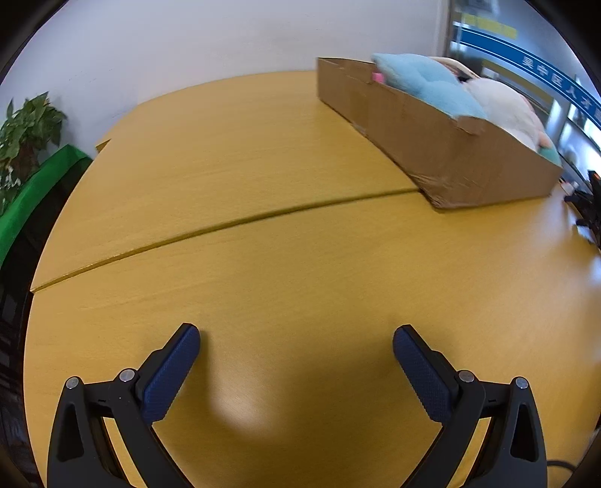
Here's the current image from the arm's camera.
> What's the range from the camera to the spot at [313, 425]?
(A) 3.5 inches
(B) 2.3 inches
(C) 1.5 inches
(A)
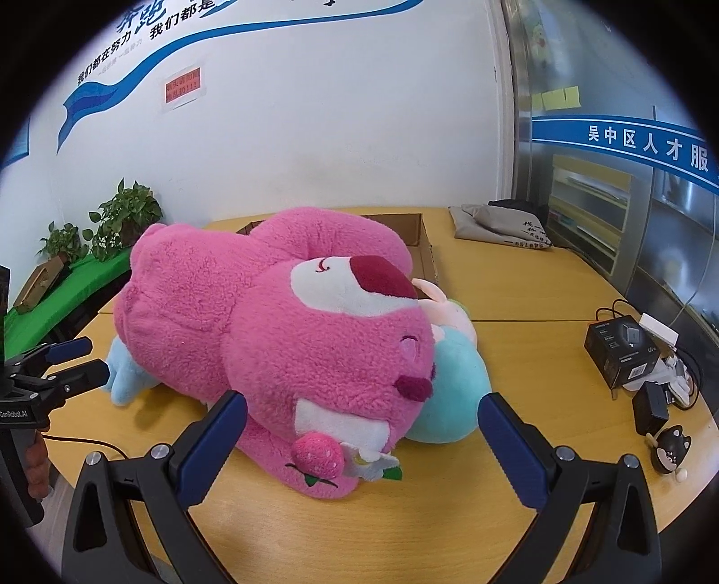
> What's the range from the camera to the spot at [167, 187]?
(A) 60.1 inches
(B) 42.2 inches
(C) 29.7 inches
(B)
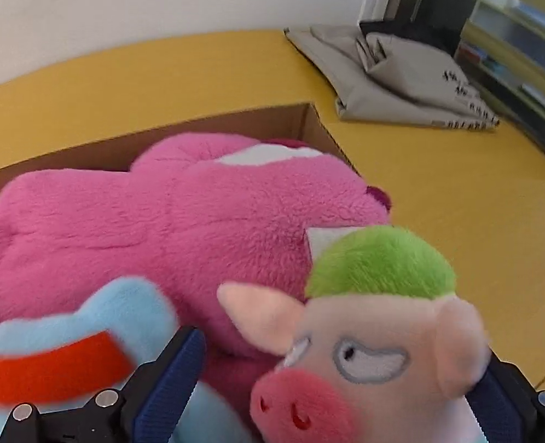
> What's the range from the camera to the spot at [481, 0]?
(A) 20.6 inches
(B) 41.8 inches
(A)
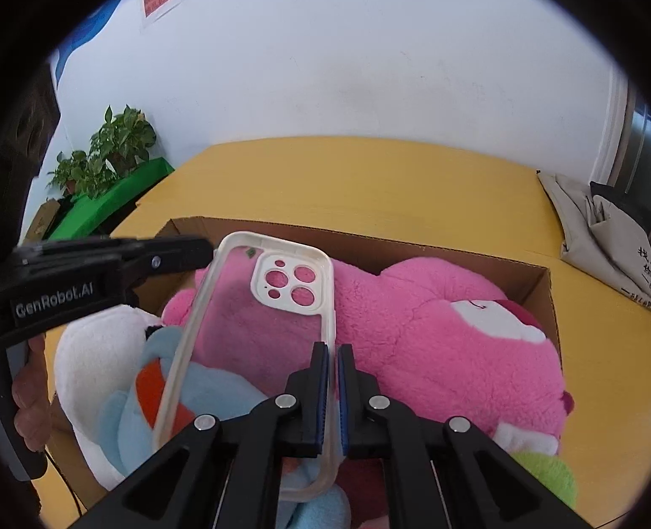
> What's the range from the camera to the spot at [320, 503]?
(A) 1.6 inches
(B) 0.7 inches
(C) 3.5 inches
(C)
